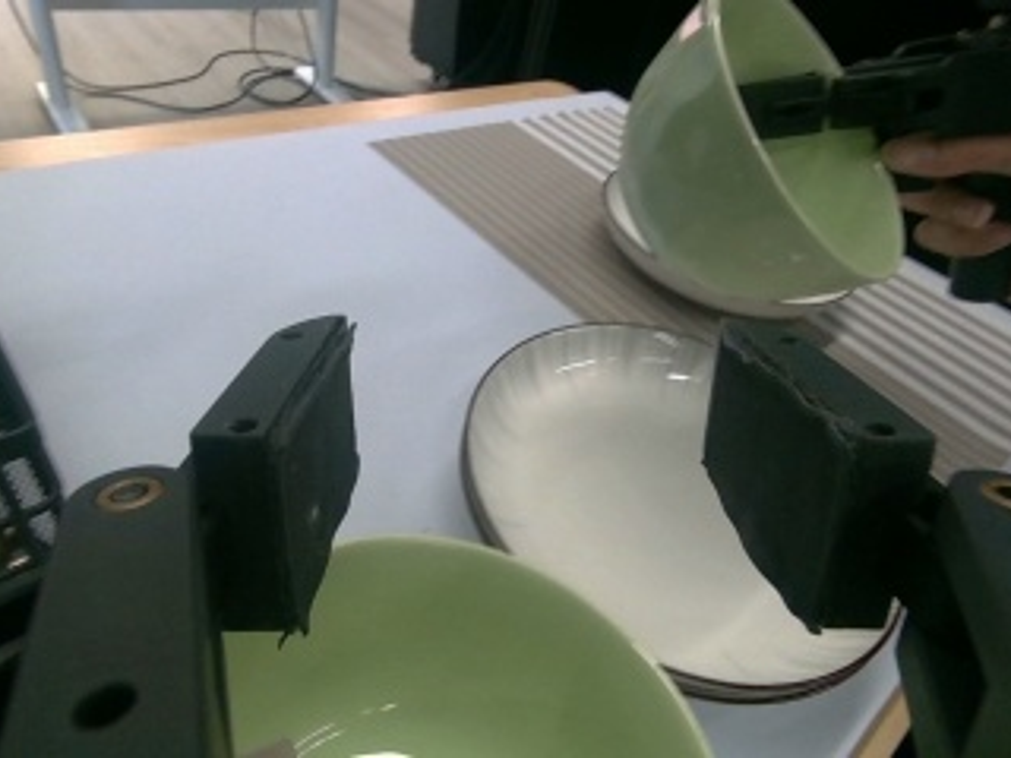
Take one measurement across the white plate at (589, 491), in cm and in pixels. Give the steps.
Real size ≈ 17.3 cm
Edge pixels: (537, 338), (753, 699)
Size in pixels = sqrt((753 - 537)^2 + (699 - 338)^2) = 421 px
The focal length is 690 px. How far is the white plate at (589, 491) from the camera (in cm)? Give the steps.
Depth = focal length * real size / size in pixels = 690 * 17.3 / 421 = 28.4 cm
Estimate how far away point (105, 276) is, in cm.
35.7
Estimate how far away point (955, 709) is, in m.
0.07
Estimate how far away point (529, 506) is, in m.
0.28
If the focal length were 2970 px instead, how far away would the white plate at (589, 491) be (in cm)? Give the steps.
Depth = focal length * real size / size in pixels = 2970 * 17.3 / 421 = 122.0 cm
